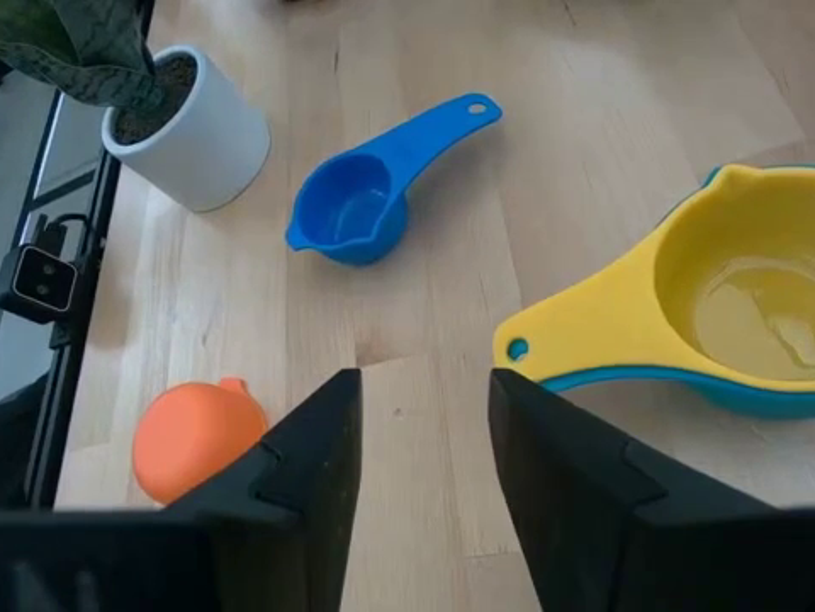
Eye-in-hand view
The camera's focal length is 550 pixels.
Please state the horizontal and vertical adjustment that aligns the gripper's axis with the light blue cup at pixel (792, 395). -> right: 4.5 in / down: 1.1 in
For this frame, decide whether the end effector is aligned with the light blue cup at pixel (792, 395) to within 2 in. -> no
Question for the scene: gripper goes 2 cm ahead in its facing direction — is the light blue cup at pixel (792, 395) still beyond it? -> yes
